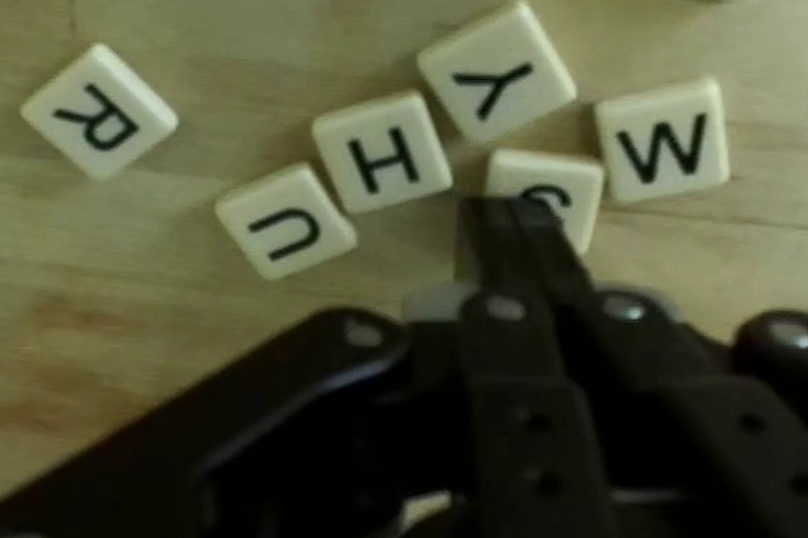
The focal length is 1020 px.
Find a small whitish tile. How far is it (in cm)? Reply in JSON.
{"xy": [96, 112], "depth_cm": 16.3}
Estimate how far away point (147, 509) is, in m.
0.09
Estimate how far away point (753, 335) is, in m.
0.12
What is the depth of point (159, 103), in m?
0.16
